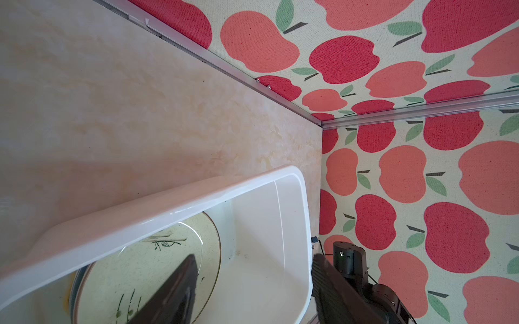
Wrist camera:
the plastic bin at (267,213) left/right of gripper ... right
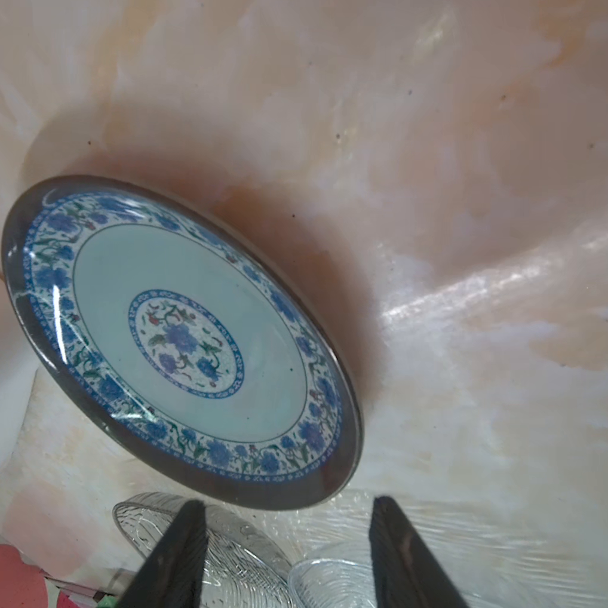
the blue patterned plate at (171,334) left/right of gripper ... left
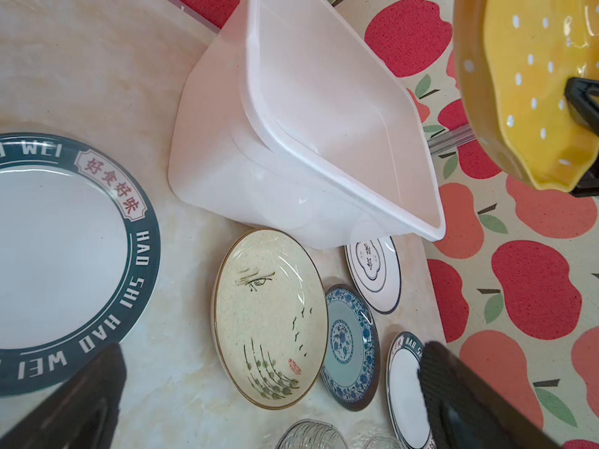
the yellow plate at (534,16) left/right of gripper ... right
